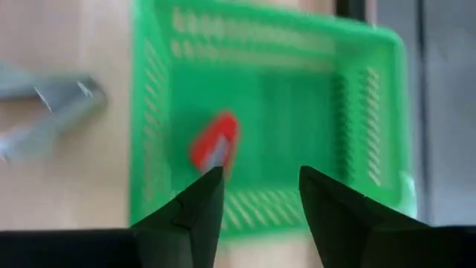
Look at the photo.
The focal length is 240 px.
The Euclidean distance from the gripper fingertips to the basket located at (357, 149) is 9 centimetres.
